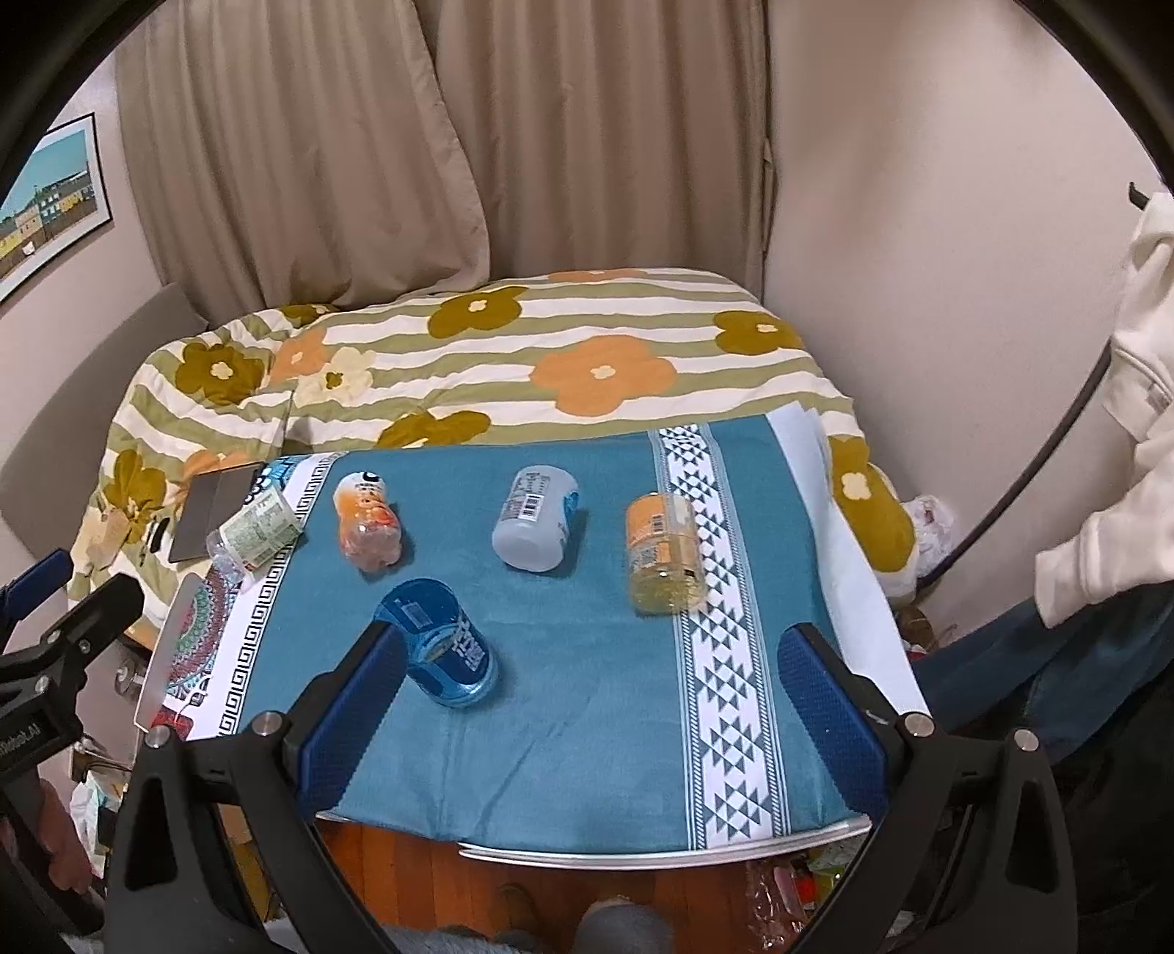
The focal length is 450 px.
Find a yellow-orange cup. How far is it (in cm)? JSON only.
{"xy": [662, 555], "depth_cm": 35.4}
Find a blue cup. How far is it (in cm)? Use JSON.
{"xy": [445, 646], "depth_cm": 29.3}
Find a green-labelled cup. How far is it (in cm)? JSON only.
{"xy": [254, 533], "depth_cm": 40.8}
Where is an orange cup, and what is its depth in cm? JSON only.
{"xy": [369, 525], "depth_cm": 40.1}
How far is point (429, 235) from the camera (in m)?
1.29
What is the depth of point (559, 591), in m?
0.41
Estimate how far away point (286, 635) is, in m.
0.38
